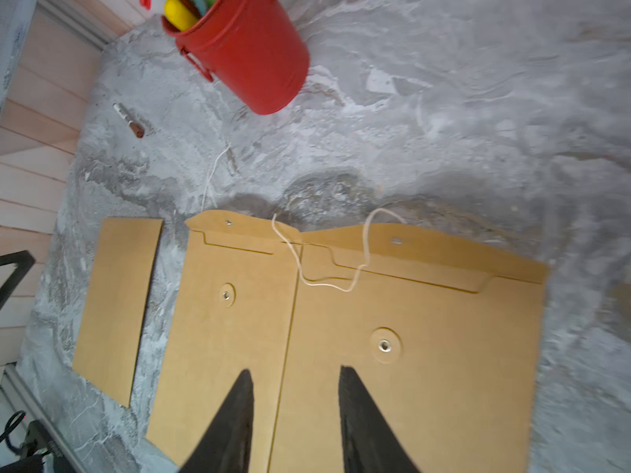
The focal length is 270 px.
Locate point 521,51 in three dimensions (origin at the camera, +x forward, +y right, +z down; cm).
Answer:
(20.5, 15.2, -12.8)

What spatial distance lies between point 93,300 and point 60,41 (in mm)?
553

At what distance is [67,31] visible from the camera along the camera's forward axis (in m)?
0.553

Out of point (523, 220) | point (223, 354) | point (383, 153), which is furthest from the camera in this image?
point (223, 354)

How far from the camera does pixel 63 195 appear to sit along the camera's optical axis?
0.576 meters

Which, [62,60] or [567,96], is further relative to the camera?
[62,60]

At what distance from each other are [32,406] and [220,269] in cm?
51.0

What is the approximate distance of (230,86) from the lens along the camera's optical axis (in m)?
0.274

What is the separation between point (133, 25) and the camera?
546 millimetres

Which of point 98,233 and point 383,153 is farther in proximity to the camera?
point 98,233

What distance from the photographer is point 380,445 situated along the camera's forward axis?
2.49 inches

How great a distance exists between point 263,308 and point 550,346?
8.54 inches

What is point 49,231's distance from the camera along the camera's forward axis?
563 millimetres

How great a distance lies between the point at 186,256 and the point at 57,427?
37.9cm

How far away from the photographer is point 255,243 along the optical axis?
28.2 centimetres

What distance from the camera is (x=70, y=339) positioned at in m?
0.443

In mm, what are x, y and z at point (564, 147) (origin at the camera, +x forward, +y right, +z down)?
(184, 162, -55)

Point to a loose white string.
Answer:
(310,283)
